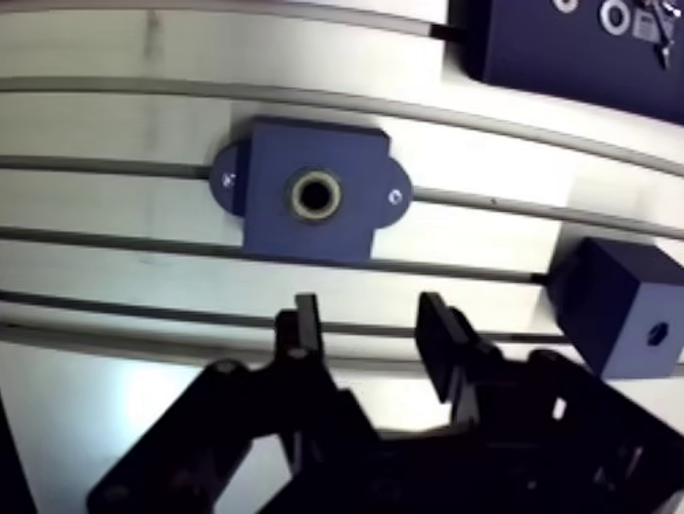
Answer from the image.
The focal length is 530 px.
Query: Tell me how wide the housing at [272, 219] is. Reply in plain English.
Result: Maybe 7.9 centimetres.
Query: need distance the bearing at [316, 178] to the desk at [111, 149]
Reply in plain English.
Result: Approximately 12.3 centimetres.
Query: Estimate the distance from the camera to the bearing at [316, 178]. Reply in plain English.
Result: Estimated at 27.9 centimetres.
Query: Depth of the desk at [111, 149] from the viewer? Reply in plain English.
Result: Depth: 29.6 centimetres.
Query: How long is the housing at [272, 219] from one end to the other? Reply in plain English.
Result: Best guess, 11.8 centimetres.
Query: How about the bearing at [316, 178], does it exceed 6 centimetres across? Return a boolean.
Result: false
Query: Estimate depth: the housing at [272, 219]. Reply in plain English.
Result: 29.1 centimetres, roughly.
